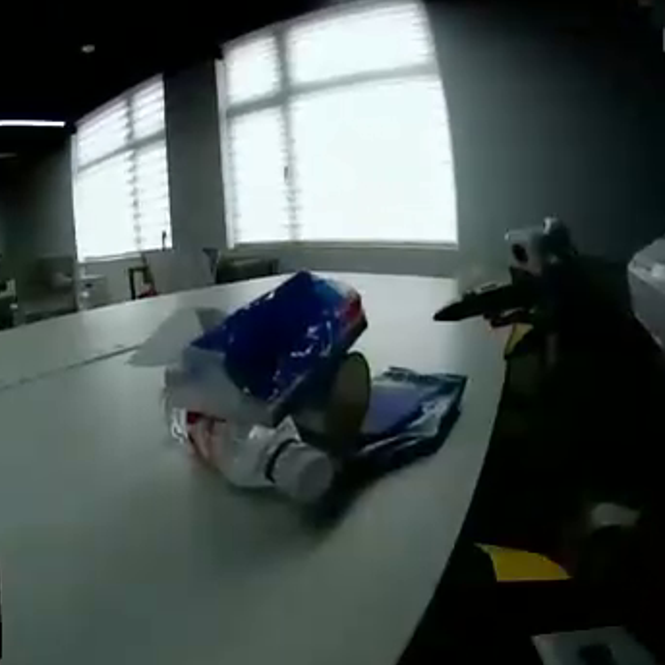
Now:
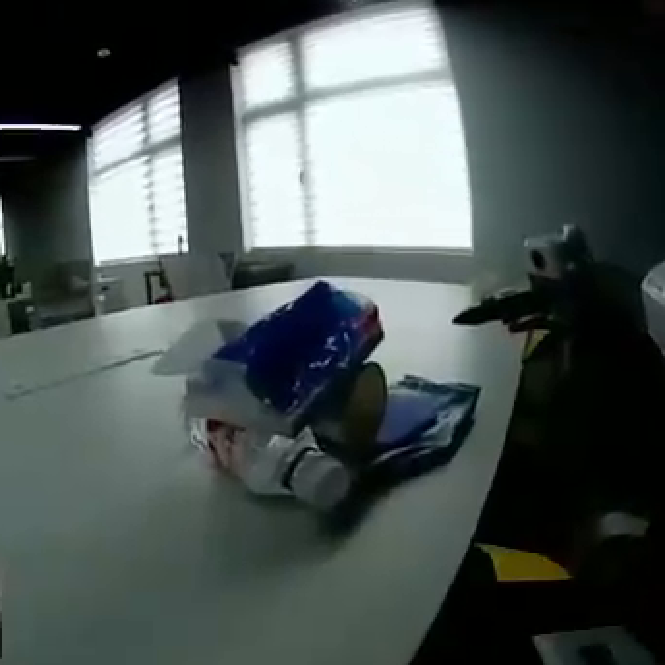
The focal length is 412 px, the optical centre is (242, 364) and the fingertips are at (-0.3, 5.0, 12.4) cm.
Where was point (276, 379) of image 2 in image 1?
[256, 368]
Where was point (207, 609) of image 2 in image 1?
[191, 605]
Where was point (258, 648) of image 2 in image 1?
[243, 644]
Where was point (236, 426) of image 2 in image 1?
[216, 417]
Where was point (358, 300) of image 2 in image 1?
[340, 288]
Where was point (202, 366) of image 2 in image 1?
[180, 355]
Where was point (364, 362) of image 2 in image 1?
[347, 351]
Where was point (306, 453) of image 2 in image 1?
[288, 444]
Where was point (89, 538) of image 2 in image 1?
[72, 532]
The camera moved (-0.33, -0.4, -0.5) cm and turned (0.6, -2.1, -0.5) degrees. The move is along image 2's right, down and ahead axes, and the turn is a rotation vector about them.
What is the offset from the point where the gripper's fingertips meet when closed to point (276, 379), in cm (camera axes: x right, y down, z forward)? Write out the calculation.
Same point in image 1: (256, 368)
Lens distortion: small
With the camera's turn undone = (256, 368) rotated by (-0.6, 2.1, 0.5) degrees = (271, 373)
Parallax in y = 373 - 379 = -6 px, too small to triangulate
Depth ≈ 26.0 cm
Right of the camera = (x - centre x) * depth / focal length = (276 - 242) * 26.0 / 412 = 2.1 cm
Down from the camera = (y - centre y) * depth / focal length = (379 - 364) * 26.0 / 412 = 0.9 cm
Offset = (right, down, depth) - fingertips = (2.1, 0.9, 26.0) - (-0.3, 5.0, 12.4) = (2.4, -4.1, 13.6) cm
If I closed now, would that point be between the fingertips? no
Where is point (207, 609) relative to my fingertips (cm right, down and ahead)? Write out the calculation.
Same point in image 1: (191, 605)
Lens distortion: too large to triangulate
Depth ≈ 18.7 cm
Right of the camera ≈ -1.8 cm
Down from the camera ≈ 12.9 cm
Offset = (right, down, depth) - fingertips = (-1.8, 12.9, 18.7) - (-0.3, 5.0, 12.4) = (-1.5, 7.9, 6.3) cm
If I closed now, would that point be between the fingertips? no
